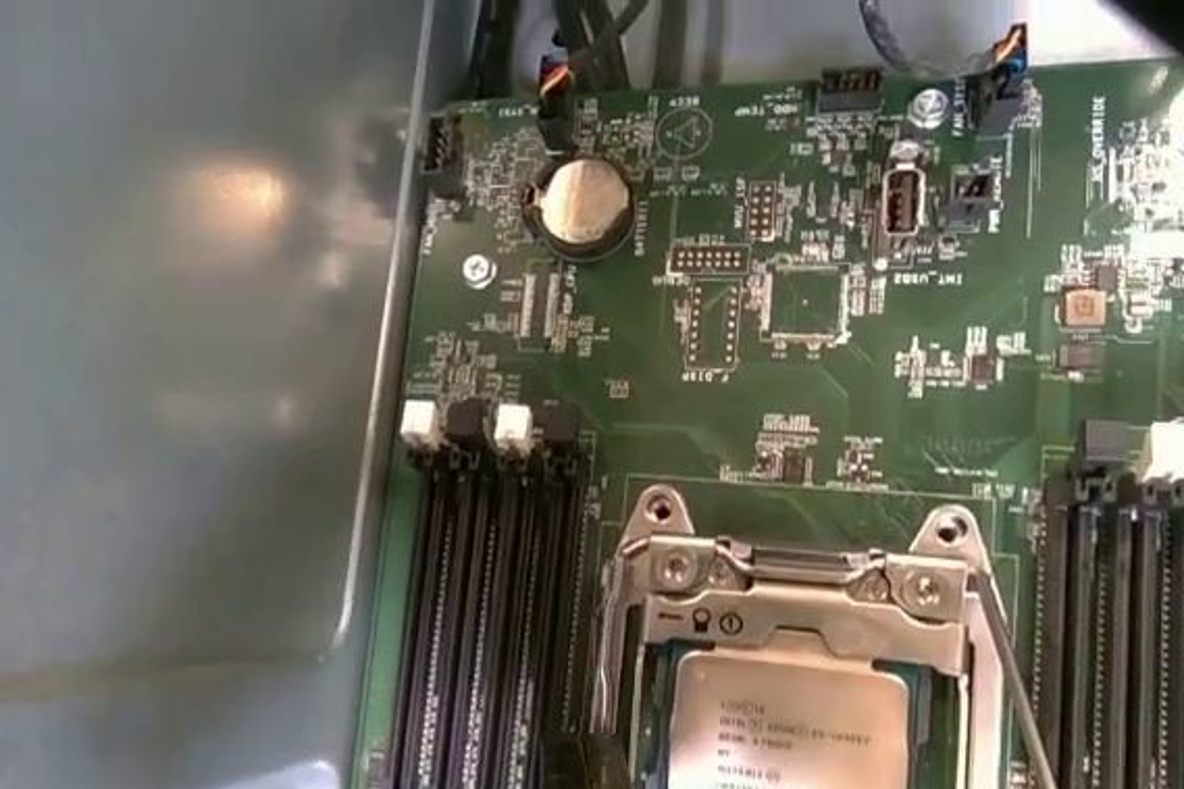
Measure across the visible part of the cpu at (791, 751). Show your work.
Actual size ≈ 4.3 cm
Endpoints: (668, 747), (907, 755)
Size in pixels = √((907 − 668)² + (755 − 747)²) = 239 px
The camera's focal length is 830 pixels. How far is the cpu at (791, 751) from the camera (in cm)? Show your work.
Depth = focal length × actual size ÷ size in pixels = 830 × 4.3 ÷ 239 = 14.9 cm
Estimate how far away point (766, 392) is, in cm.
16.9
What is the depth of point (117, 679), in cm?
11.7
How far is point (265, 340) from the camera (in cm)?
14.5
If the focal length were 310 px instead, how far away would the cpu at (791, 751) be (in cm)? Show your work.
Depth = focal length × actual size ÷ size in pixels = 310 × 4.3 ÷ 239 = 5.6 cm
